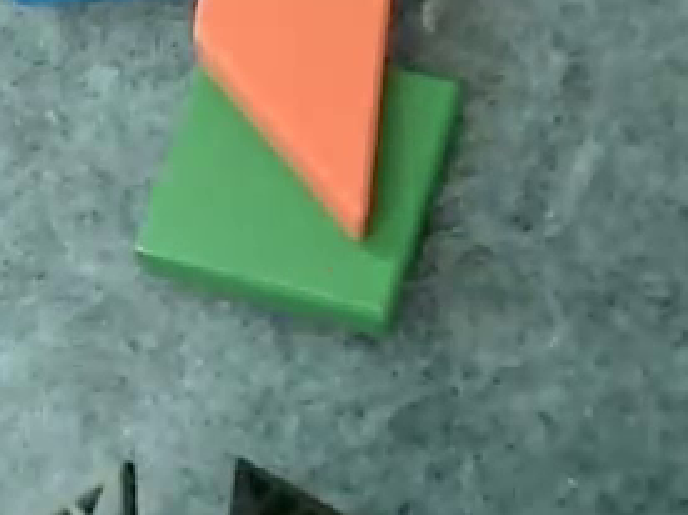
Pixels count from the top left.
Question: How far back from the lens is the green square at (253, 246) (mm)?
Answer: 138 millimetres

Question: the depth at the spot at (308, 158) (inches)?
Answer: 5.4 inches

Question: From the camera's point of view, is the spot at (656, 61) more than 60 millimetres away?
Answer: yes

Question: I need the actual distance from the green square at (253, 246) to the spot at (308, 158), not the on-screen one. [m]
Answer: 0.012 metres

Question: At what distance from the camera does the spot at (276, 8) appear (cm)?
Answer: 14.5 centimetres

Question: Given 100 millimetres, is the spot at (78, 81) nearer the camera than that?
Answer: no

